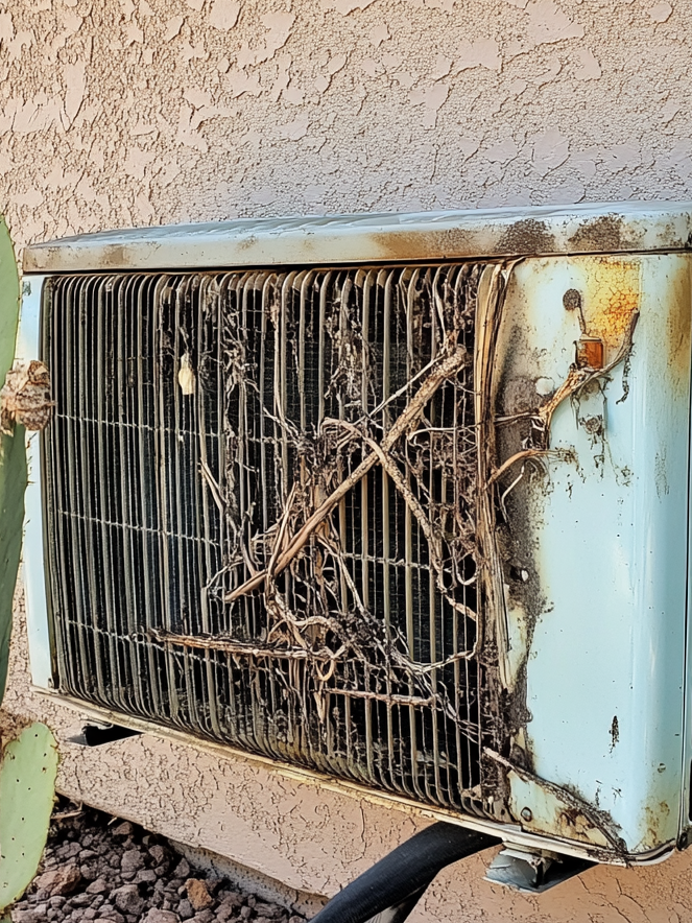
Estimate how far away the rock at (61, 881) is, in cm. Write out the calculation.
Edges: (36, 880), (81, 880)
True span ≈ 10.2 cm
Apparent span = 81 - 36 = 45 px
Focal length ≈ 1230 px
Distance = focal length · true span / apparent span = 1230 · 10.2 / 45 = 278.8 cm
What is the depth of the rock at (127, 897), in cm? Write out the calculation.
Edges: (111, 900), (144, 900)
True span ≈ 7.3 cm
Apparent span = 144 - 111 = 33 px
Distance = focal length · true span / apparent span = 1230 · 7.3 / 33 = 272.1 cm
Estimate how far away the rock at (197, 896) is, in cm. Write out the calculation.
Edges: (190, 878), (205, 909)
True span ≈ 7.5 cm
Apparent span = √((205 - 190)² + (909 - 878)²) = 34 px
Distance = focal length · true span / apparent span = 1230 · 7.5 / 34 = 271.3 cm
